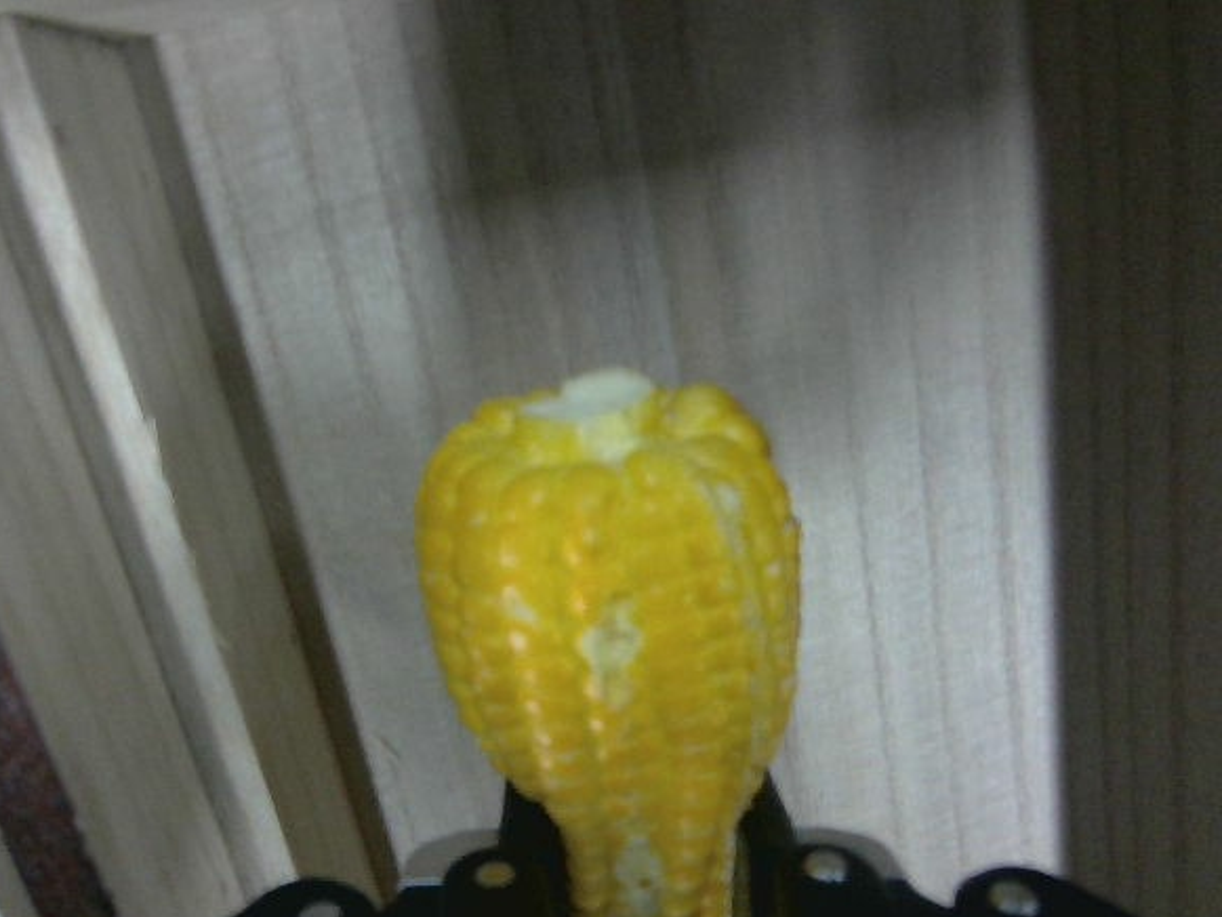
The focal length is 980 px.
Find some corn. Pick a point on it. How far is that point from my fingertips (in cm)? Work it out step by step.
Where the fingertips would meet: at (630, 789), depth ≈ 16.0 cm
Corn: at (606, 528), depth ≈ 11.5 cm
Forward = object depth − fingertip depth = 11.5 − 16.0 = -4.5 cm
Right of the fingertips ≈ -0.6 cm
Down from the fingertips ≈ -4.7 cm
Distance = √(forward² + right² + down²) = √((-4.5)² + (-0.6)² + (-4.7)²) = 6.5 cm
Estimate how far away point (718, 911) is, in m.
0.131
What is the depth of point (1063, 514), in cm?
18.8
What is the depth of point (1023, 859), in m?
0.210
